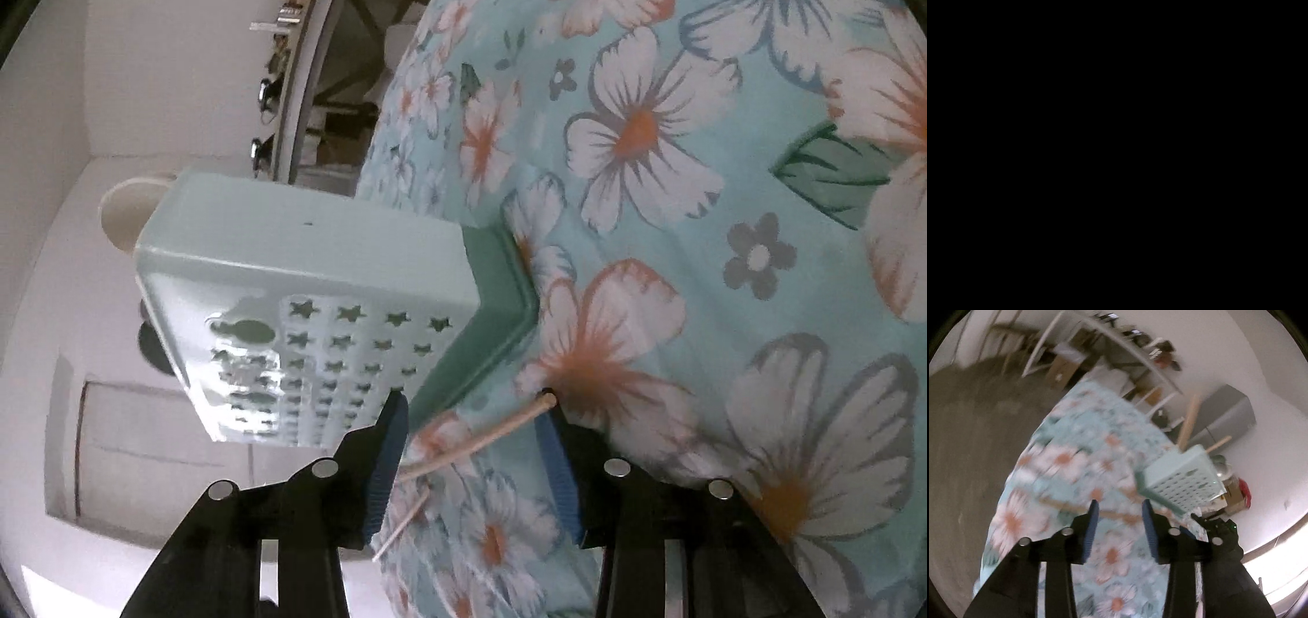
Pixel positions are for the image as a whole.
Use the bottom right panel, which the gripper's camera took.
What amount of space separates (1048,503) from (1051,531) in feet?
0.10

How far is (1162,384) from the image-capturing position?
6.191 feet

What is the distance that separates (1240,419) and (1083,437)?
2394mm

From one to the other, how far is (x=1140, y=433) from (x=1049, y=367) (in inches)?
62.82

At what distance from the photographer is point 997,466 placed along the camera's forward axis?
0.53 m

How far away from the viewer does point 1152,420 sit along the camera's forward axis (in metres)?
2.04

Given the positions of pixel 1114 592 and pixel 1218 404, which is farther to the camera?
pixel 1218 404

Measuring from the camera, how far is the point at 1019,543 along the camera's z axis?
0.06 metres

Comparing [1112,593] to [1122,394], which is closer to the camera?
[1112,593]

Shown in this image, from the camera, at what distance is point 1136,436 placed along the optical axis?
37.1cm

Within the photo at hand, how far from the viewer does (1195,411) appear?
231mm

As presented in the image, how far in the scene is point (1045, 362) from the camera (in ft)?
3.95

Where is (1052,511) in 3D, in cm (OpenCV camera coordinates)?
(-7.3, 4.4, 14.3)

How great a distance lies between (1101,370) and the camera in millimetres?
1151

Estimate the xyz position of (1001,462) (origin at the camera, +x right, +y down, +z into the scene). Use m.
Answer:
(-0.586, -0.039, 0.555)

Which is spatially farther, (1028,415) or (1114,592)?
(1028,415)

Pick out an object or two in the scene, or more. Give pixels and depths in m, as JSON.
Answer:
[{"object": "grey fridge", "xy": [1229, 416], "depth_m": 1.561}, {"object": "mint utensil holder", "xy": [1185, 480], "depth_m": 0.260}, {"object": "cluttered white table", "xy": [1130, 350], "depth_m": 0.772}]

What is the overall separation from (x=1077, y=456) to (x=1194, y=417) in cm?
21.9
